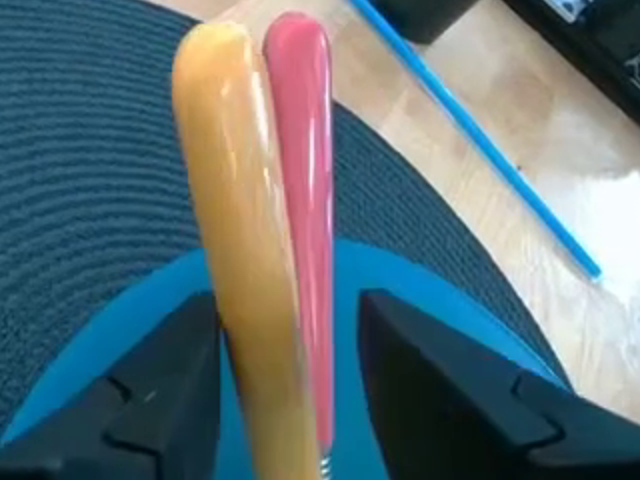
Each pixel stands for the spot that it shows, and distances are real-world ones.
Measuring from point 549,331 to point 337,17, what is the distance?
0.641ft

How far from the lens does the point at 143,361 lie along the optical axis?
7.7 cm

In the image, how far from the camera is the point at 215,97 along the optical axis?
77 mm

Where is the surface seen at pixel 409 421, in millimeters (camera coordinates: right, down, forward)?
(11, 23, 88)

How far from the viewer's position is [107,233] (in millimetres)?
200

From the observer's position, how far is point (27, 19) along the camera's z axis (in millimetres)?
222

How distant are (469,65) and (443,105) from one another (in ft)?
0.213

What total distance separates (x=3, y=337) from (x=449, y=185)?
23.3 centimetres

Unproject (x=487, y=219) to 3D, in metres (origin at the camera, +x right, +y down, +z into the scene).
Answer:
(0.082, -0.011, 0.342)

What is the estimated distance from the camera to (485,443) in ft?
0.226

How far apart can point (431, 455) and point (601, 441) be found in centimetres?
2.3

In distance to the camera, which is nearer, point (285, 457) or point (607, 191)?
point (285, 457)

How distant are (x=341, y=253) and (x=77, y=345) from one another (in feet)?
0.235

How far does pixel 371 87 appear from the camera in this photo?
0.343 m

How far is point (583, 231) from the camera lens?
39.7 cm

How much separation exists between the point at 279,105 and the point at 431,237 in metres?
0.179

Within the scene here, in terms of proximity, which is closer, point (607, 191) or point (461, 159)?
point (461, 159)

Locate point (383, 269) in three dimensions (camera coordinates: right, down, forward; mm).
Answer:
(15, 7, 166)

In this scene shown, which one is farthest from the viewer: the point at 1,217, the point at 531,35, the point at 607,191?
the point at 531,35

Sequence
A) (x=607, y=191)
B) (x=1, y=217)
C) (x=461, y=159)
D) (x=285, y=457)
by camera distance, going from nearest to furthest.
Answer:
(x=285, y=457) → (x=1, y=217) → (x=461, y=159) → (x=607, y=191)

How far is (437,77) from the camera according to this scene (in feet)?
1.283

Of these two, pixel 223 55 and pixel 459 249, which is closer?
pixel 223 55

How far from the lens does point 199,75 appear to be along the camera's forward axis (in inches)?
3.01
